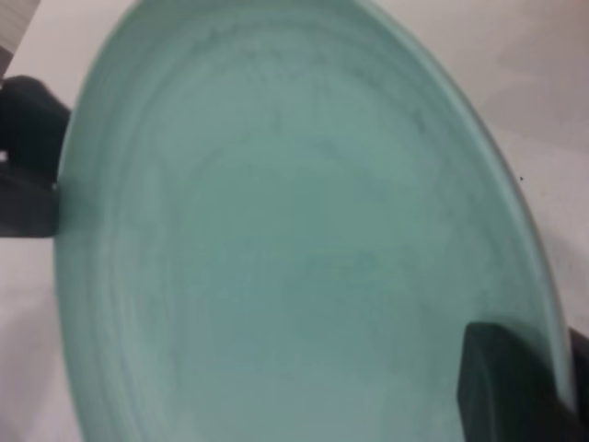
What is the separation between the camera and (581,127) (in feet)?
1.074

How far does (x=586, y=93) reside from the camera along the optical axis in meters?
0.332

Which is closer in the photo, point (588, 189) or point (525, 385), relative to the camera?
point (525, 385)

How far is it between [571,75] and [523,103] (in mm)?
31

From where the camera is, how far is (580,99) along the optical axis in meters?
0.333

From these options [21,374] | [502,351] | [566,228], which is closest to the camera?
[502,351]

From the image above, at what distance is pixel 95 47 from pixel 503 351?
2.342 feet

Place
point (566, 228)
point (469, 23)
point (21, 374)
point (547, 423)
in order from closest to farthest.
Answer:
point (547, 423) < point (566, 228) < point (469, 23) < point (21, 374)

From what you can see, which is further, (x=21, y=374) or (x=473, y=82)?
(x=21, y=374)

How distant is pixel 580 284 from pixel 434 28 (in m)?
0.217

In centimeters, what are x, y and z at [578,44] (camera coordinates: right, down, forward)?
(17.7, -11.1, 34.6)

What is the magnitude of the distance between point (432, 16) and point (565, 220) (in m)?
0.192

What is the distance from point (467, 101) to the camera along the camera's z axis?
374 mm

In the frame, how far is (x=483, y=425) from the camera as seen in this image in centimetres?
10.6

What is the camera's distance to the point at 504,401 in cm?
9.3

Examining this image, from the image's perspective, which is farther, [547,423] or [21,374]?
[21,374]

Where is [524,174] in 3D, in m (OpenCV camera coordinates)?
(0.140, -0.031, 0.337)

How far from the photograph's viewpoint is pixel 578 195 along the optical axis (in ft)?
1.032

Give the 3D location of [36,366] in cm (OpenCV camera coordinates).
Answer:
(-24.8, 13.8, 55.3)

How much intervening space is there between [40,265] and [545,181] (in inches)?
20.08

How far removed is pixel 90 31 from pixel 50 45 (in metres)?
0.098

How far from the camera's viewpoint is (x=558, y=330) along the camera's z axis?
0.119 metres

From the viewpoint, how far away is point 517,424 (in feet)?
0.283
